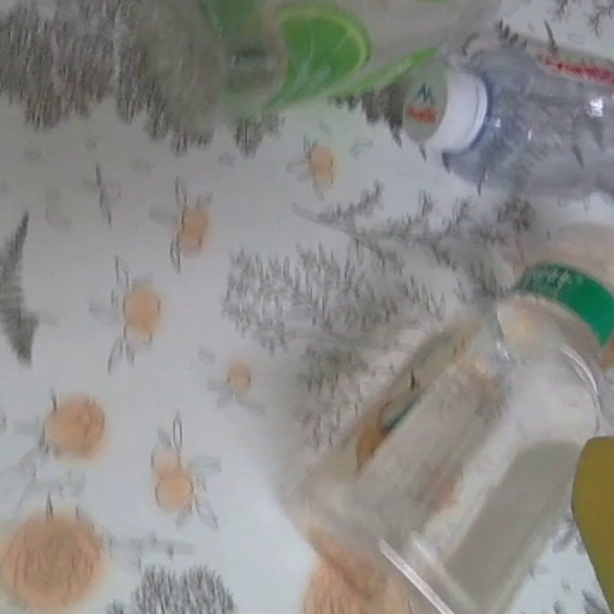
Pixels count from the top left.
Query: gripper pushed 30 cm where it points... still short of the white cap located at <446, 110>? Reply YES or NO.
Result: NO
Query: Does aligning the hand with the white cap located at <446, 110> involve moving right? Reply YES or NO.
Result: YES
